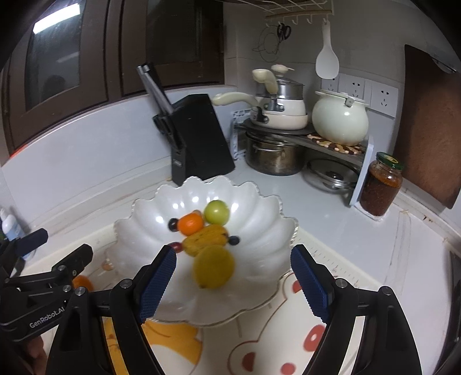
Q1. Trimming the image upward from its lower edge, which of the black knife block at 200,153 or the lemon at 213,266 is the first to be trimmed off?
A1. the lemon

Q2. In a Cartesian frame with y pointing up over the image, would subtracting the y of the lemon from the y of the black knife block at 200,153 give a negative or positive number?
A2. positive

